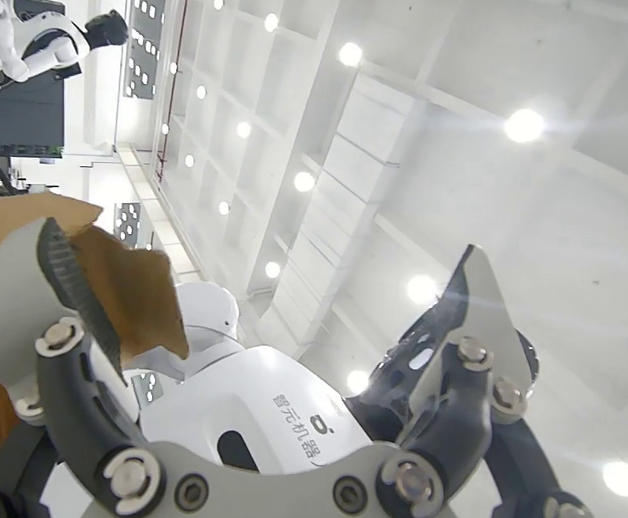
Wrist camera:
1. Camera-to-point (497, 415) range?
A: 8 cm
B: 14 cm
C: 5 cm
A
2. depth of point (322, 409)
A: 38 cm
B: 21 cm
C: 11 cm
A
3. Nearer to camera: point (103, 444), or point (615, 271)?
A: point (103, 444)
B: point (615, 271)
A
4. distance from camera to point (612, 153)?
A: 3214 cm
B: 316 cm
C: 1483 cm
D: 685 cm
B
5. What depth would a depth sensor at the camera report for point (86, 469)?
A: 4 cm
B: 6 cm
C: 3 cm
D: 9 cm
B
6. how far is it point (586, 215) to point (322, 409)
A: 44 cm
B: 379 cm
C: 91 cm
D: 185 cm
B
7. Where along the depth axis is point (586, 215), counting from the camera?
A: 615 cm
B: 334 cm
C: 1131 cm
B
8. Calculate the distance from point (612, 153) to point (86, 469).
A: 407 cm
B: 885 cm
A
